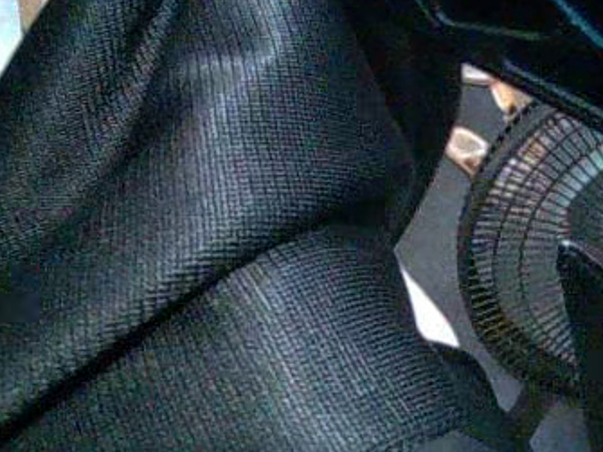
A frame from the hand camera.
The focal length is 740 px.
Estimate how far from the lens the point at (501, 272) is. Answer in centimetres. About 59.5 centimetres from the camera.
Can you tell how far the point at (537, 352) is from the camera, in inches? The camera is 24.4 inches from the point at (537, 352).
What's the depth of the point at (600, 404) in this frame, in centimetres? The depth is 9.4 centimetres.
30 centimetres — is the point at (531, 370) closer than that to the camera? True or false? False.
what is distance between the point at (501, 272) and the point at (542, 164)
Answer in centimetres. About 9.4 centimetres apart.
